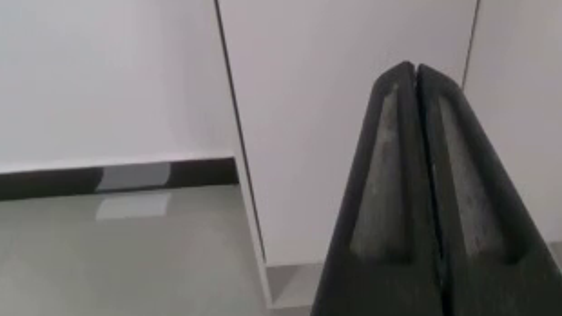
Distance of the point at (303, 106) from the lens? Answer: 73.1 centimetres or so.
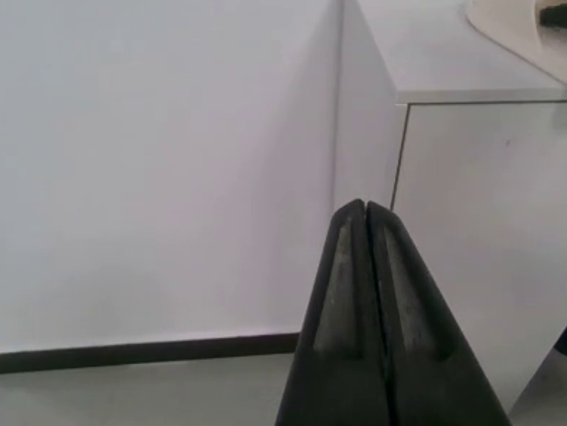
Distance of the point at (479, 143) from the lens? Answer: 37.4 centimetres or so.
